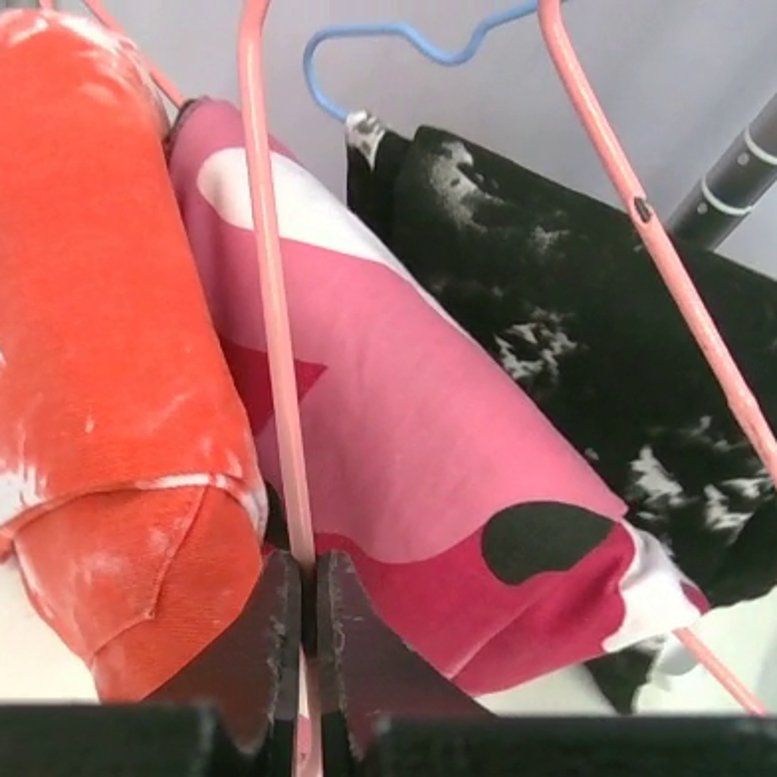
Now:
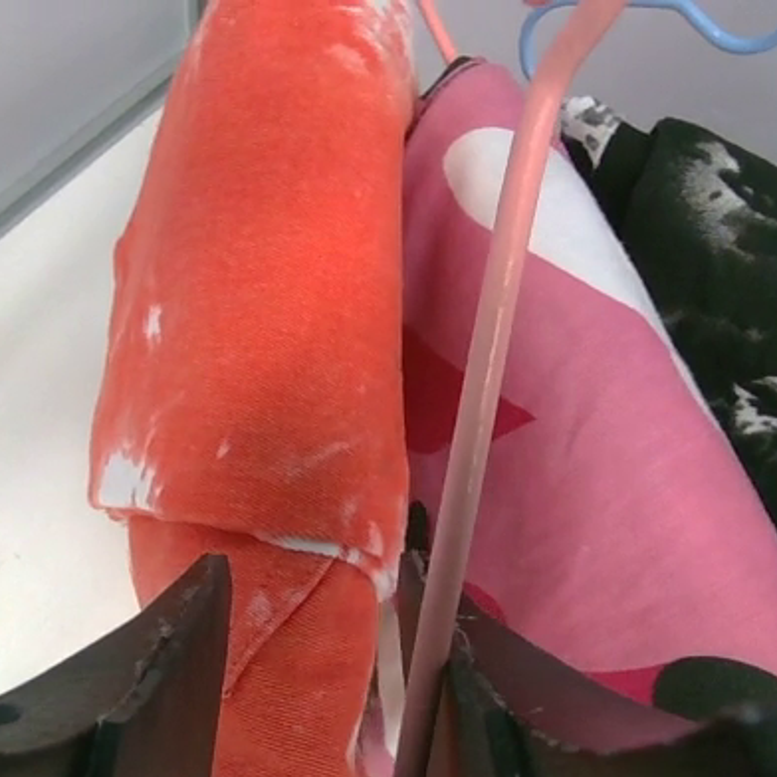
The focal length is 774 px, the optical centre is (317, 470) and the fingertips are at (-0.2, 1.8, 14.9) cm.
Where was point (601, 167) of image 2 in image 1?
[375, 168]
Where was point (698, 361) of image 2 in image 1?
[462, 322]
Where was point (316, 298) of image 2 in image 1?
[130, 286]
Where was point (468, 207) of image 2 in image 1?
[230, 217]
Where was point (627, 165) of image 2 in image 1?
[391, 164]
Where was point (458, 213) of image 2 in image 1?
[224, 224]
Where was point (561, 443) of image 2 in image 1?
[353, 379]
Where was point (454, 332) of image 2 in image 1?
[250, 323]
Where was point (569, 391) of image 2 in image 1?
[347, 336]
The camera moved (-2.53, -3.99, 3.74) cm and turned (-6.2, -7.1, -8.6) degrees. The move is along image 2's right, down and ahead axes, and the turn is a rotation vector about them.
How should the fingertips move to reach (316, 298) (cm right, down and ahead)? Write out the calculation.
Match in image 1: (130, 286)
Lens distortion: small
With the camera's turn undone = (130, 286) rotated by (6.2, 7.1, 8.6) degrees = (260, 180)
Disparity in y = 180 - 298 = -118 px
Pixels from centre = 180 - 470 = -290 px
Depth = (focal length * move down - pixels from centre * move ahead) / disparity = (774 * (-3.99) - (-290) * 3.74) / (-118) = (-3088.26 - (-1084.6)) / (-118) = -2003.66 / (-118) = 17.0 cm
Right of the camera = (x - centre x) * depth / focal length = (316 - 317) * 17.0 / 774 = 0.0 cm
Down from the camera = (y - centre y) * depth / focal length = (298 - 470) * 17.0 / 774 = -3.8 cm
From the fingertips = (right, down, depth) - fingertips = (0.0, -3.8, 17.0) - (-0.2, 1.8, 14.9) = (0.2, -5.6, 2.1) cm
Would closing now pinch that exact spot? no
